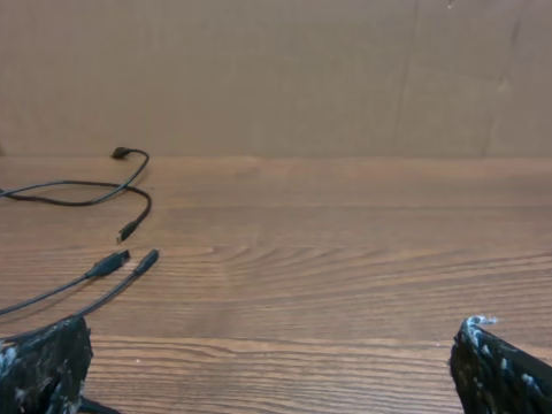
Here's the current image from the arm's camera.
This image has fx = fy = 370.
Give me the depth of pixel (450, 178). Measure in centimetres. A rough figure will do. Leave out the unit. Answer: 54
what's the real distance pixel (270, 125) to pixel (214, 69)
Measure in centimetres. A rough figure will do. Leave out the unit. Answer: 12
I'd like to know the distance between pixel (68, 101) and pixel (450, 178). Measure in centimetres. A rough figure will do. Leave out the unit. Answer: 60
